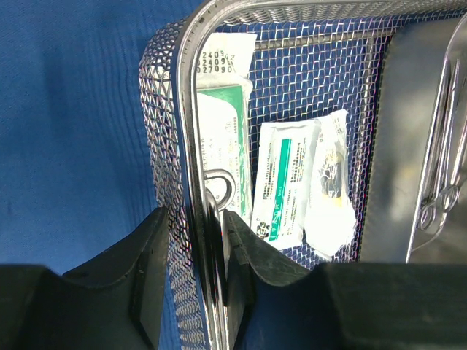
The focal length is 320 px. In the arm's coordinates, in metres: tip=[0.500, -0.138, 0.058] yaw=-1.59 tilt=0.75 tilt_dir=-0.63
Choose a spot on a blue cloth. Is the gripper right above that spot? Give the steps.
Blue cloth: pixel (22, 187)
Going straight down, the gripper lands at: (167, 195)
Gap right in the picture ~ -0.070 m
Gap up in the picture ~ 0.015 m
Picture right, in the arm's axes = (cos(yaw), sin(yaw)) = (cos(-1.59), sin(-1.59)) = (-0.019, -1.000)
Picture up, in the arm's axes = (-sin(yaw), cos(yaw)) = (1.000, -0.019)
Move = gap right * picture right + gap up * picture up = -0.070 * (-0.019, -1.000) + 0.015 * (1.000, -0.019) = (0.016, 0.070) m
New position = tip + move = (0.500, -0.138) + (0.016, 0.070) = (0.516, -0.068) m
Length of the move = sqrt(0.016**2 + 0.070**2) = 0.072 m
Lined up (within 0.02 m)? 0.072 >= 0.02, so no
